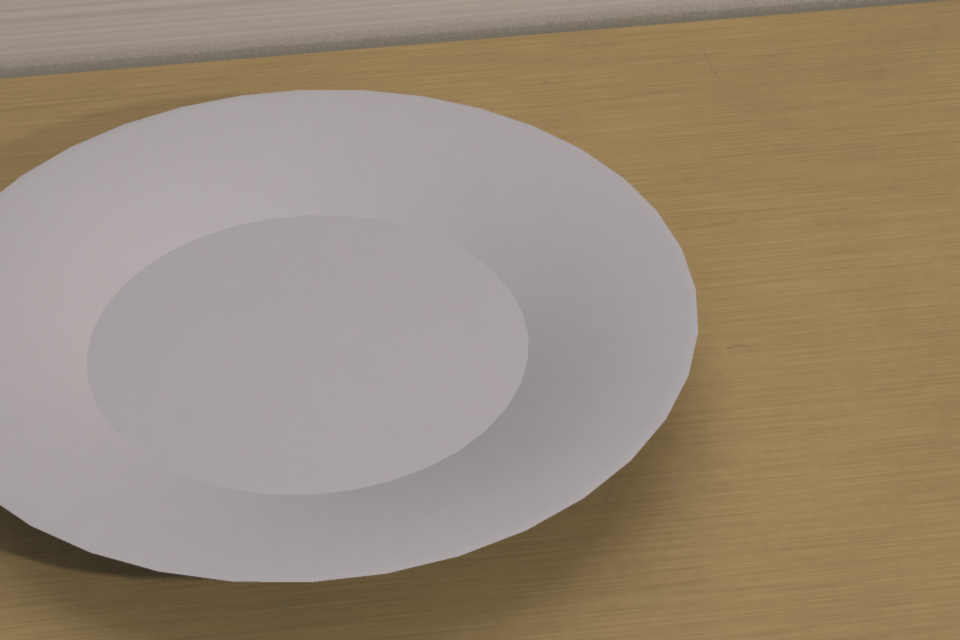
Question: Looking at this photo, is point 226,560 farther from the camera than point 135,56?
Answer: no

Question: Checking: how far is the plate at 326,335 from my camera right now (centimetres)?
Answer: 67.7 cm

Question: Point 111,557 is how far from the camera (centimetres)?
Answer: 59.6 cm

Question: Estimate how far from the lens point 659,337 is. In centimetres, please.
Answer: 65.7 cm

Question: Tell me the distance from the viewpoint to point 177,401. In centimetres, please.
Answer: 65.7 cm

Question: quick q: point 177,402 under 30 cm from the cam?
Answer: no

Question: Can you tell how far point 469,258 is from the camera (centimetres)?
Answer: 70.1 cm

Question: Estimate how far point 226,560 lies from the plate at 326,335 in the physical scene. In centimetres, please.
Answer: 9.6 cm

